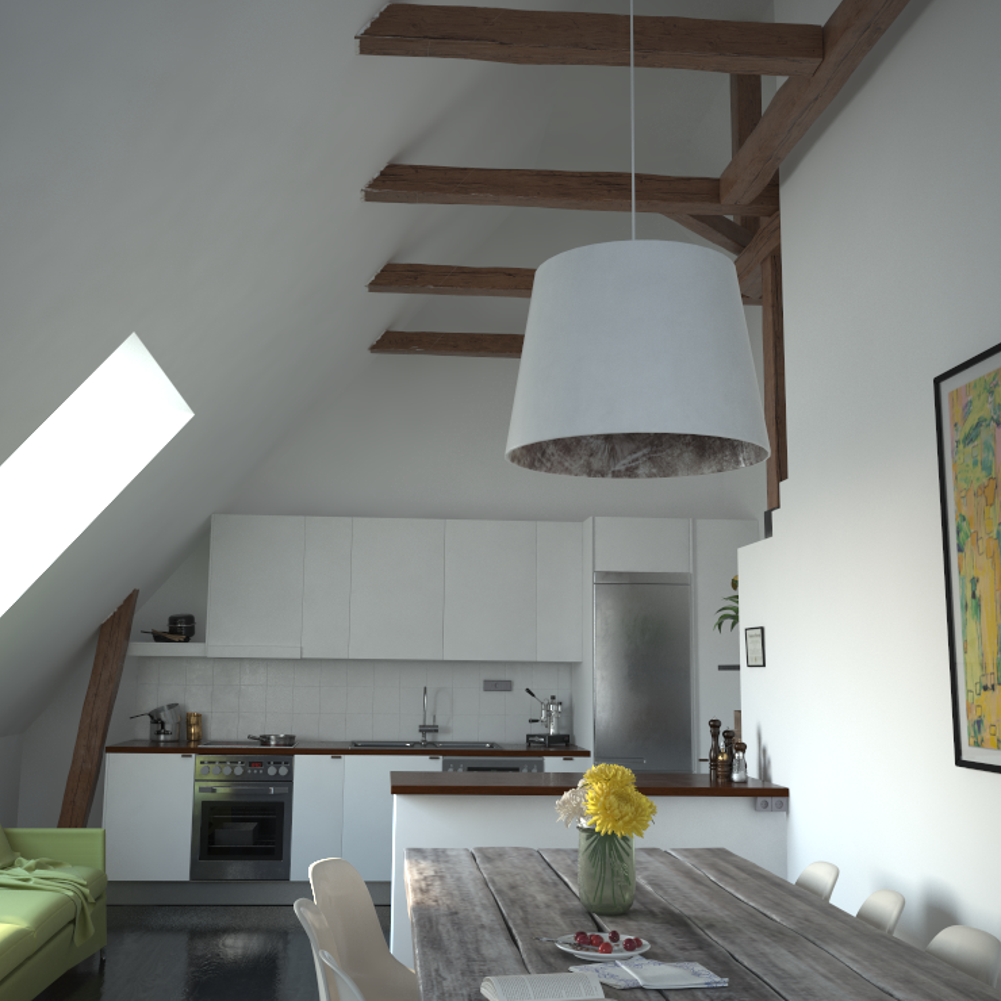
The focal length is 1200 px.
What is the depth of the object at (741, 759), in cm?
539.2
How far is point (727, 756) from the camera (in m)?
5.331
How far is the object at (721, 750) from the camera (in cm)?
545.1
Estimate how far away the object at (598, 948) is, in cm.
258.9
